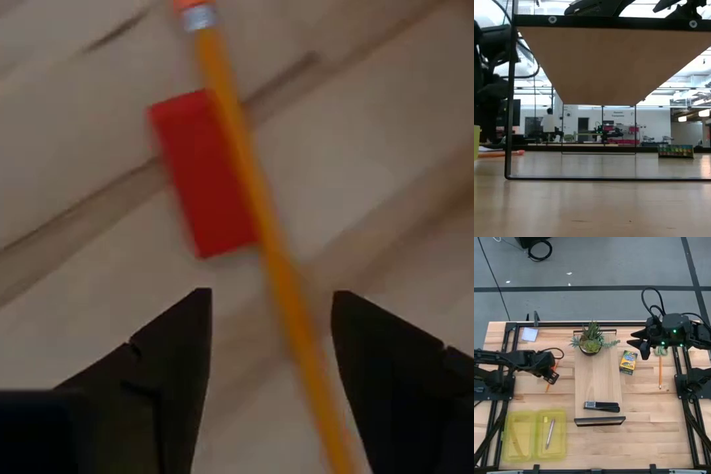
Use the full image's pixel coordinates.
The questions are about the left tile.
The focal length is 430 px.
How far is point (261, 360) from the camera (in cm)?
14.2
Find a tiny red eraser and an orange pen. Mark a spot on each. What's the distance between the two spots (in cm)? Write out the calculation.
Tiny red eraser: pixel (200, 172), depth ≈ 13.2 cm
Orange pen: pixel (257, 222), depth ≈ 13.4 cm
Offset in the image plane ≈ 2.3 cm
Depth offset = 13.4 − 13.2 = 0.2 cm
Total distance = √(offset in the image plane² + depth offset²) = √(2.3² + 0.2²) = 2.3 cm
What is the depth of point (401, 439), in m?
0.07
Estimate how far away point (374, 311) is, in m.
0.09
